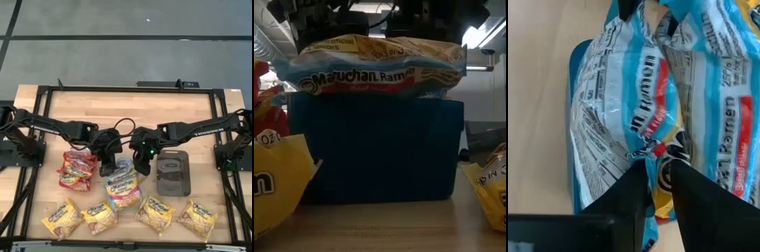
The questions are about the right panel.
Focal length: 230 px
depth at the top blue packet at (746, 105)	10.4 cm
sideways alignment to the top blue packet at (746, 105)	right: 4.1 cm
